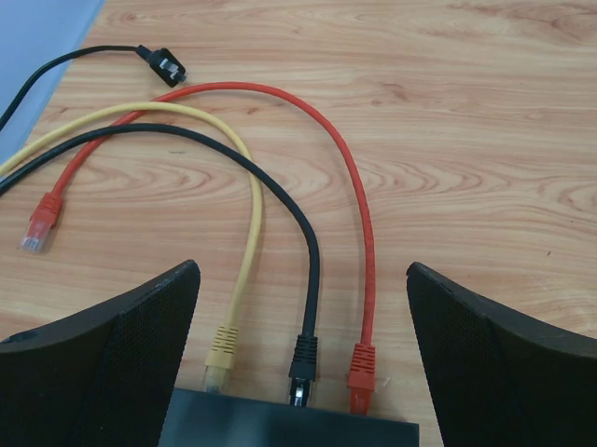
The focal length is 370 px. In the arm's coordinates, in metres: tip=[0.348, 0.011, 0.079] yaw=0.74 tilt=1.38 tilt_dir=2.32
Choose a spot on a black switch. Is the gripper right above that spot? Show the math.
Black switch: at (289, 430)
Spot straight below the gripper: (310, 313)
Error right in the image ≈ -0.010 m
Error up in the image ≈ -0.055 m
Image right, in the arm's axes = (cos(yaw), sin(yaw)) = (cos(0.74), sin(0.74)) = (0.738, 0.674)
Image up, in the arm's axes = (-sin(yaw), cos(yaw)) = (-0.674, 0.738)
Move = error right × image right + error up × image up = -0.010 × (0.738, 0.674) + (-0.055) × (-0.674, 0.738) = (0.030, -0.047) m
Target = tip + move = (0.348, 0.011) + (0.030, -0.047) = (0.378, -0.036) m
Length of the move = √(0.030² + (-0.047)²) = 0.056 m
Lined up (within 0.02 m)? 0.056 ≥ 0.02, so no
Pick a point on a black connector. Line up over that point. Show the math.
Black connector: at (164, 67)
Spot straight below the gripper: (310, 313)
Error right in the image ≈ -0.113 m
Error up in the image ≈ 0.192 m
Image right, in the arm's axes = (cos(yaw), sin(yaw)) = (cos(0.74), sin(0.74)) = (0.738, 0.674)
Image up, in the arm's axes = (-sin(yaw), cos(yaw)) = (-0.674, 0.738)
Move = error right × image right + error up × image up = -0.113 × (0.738, 0.674) + 0.192 × (-0.674, 0.738) = (-0.213, 0.066) m
Target = tip + move = (0.348, 0.011) + (-0.213, 0.066) = (0.135, 0.077) m
Length of the move = √((-0.213)² + 0.066²) = 0.223 m
Already lined up (within 0.02 m)? 0.223 ≥ 0.02, so no
